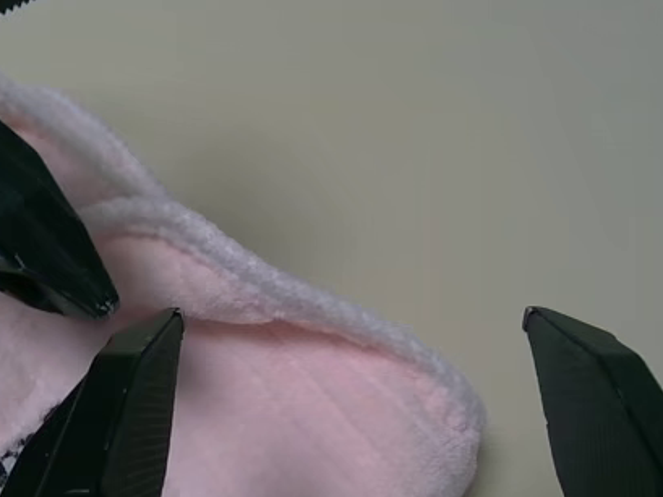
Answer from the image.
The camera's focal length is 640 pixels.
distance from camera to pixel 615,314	236 millimetres.
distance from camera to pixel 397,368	212 millimetres.
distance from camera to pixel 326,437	203 millimetres.
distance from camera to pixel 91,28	331 millimetres.
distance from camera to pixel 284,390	211 millimetres.
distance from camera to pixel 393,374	212 millimetres.
